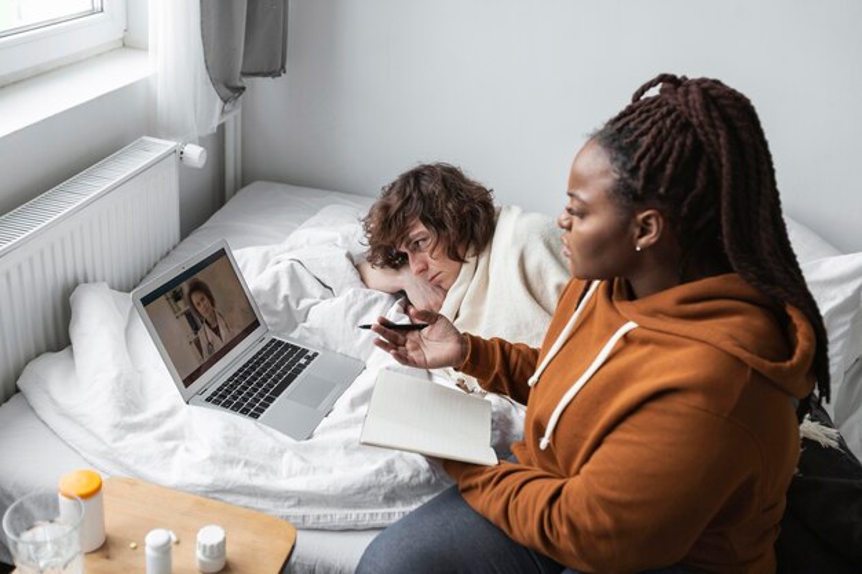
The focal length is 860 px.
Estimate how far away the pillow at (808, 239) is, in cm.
199.0
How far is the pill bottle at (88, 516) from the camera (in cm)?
104.8
